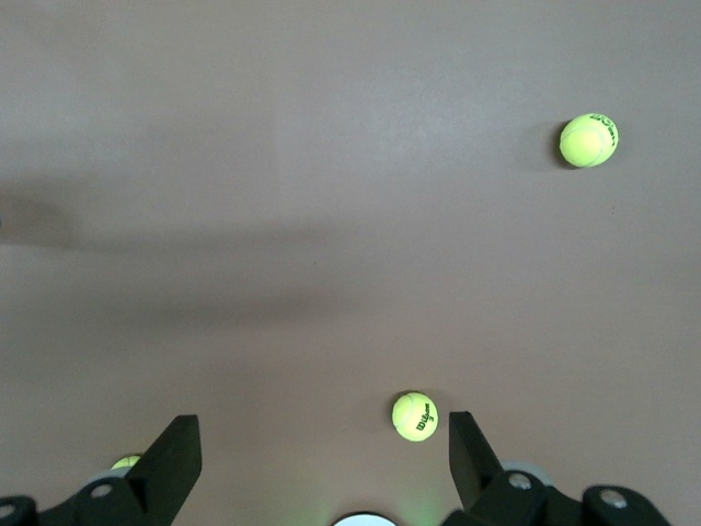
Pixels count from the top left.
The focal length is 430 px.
Operator: Guess how far the point at (x=435, y=133) is from the lens.
Robot: It's roughly 58.0 centimetres from the lens.
Operator: Measure the straight-line distance from the point at (x=404, y=47) to the point at (x=77, y=47).
Robot: Roughly 43.5 centimetres in a straight line.
Operator: Tell me the distance from the camera to the point at (x=130, y=390).
Robot: About 67.2 centimetres.
Operator: Compute the norm of the vector from the point at (x=35, y=230) to the point at (x=130, y=390).
Robot: approx 28.0 centimetres
Operator: Estimate the camera's range to the point at (x=374, y=265).
Robot: Roughly 62.3 centimetres from the viewpoint.
Operator: Report the depth value at the point at (x=35, y=230).
Robot: The point at (x=35, y=230) sits about 61.4 centimetres away.
Operator: Looking at this photo, what's the depth of the point at (x=379, y=145)?
Robot: Estimated at 58.5 centimetres.
